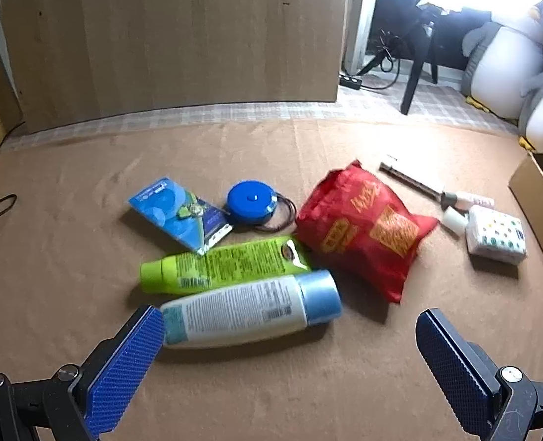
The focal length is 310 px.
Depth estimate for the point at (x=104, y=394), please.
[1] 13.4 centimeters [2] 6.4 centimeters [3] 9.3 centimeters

2

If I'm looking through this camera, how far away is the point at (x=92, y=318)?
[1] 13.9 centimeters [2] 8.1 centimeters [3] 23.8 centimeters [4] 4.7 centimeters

3

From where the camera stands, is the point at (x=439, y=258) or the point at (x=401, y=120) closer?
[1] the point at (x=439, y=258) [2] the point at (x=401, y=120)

1

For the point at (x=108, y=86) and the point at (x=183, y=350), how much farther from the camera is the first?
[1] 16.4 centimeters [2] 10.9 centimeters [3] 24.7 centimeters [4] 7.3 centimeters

1

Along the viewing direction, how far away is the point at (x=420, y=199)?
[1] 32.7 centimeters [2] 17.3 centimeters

1

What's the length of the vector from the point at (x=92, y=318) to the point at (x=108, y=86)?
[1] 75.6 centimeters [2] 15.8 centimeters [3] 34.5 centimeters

3

